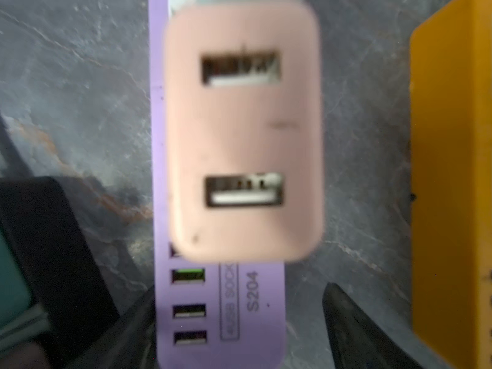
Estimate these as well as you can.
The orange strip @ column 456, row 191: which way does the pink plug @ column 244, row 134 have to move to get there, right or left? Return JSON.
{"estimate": "right"}
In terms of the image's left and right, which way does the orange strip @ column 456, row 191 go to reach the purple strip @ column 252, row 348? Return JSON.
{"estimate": "left"}
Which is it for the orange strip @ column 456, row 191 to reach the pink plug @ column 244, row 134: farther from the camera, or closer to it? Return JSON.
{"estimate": "closer"}
